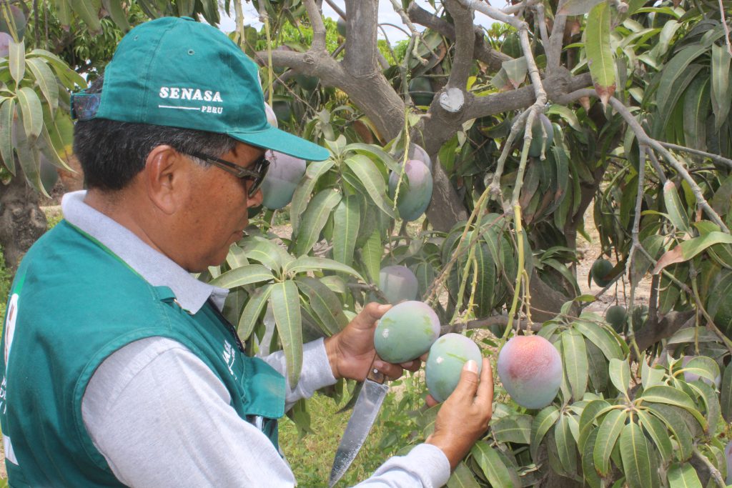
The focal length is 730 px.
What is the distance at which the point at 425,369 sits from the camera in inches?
44.7

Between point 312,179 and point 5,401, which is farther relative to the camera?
point 312,179

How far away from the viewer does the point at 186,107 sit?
828mm

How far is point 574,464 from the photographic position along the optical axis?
3.68ft

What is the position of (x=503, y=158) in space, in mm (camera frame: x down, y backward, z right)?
(-128, -1098, 207)

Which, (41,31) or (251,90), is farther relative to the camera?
(41,31)

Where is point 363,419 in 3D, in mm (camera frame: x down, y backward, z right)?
(287, -1196, -4)

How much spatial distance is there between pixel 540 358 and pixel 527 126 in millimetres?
340

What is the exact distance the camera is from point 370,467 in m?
2.68

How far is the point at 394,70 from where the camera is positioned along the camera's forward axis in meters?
2.09

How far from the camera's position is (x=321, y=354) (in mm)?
1277

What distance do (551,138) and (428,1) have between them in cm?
56

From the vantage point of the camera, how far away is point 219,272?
4.15ft

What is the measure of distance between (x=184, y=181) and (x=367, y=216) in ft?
1.70

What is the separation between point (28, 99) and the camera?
4.37ft

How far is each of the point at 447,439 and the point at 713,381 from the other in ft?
1.63

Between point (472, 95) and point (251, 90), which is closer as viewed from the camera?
point (251, 90)

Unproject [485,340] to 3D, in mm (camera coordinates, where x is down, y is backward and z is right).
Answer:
(218, -1647, 270)

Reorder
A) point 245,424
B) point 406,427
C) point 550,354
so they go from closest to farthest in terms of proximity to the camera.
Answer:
point 245,424 → point 550,354 → point 406,427

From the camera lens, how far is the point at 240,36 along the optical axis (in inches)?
59.1

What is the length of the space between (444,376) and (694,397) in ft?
1.33

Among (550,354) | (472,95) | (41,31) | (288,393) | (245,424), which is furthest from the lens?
(41,31)

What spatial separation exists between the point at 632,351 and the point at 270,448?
1.68 metres
